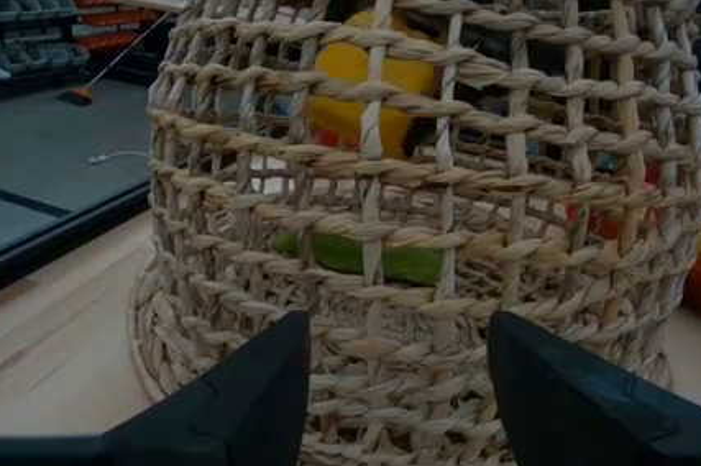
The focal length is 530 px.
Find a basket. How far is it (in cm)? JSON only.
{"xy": [549, 194], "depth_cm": 19.4}
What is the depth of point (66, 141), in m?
3.041
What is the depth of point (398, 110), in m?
0.198
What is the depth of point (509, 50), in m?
0.212
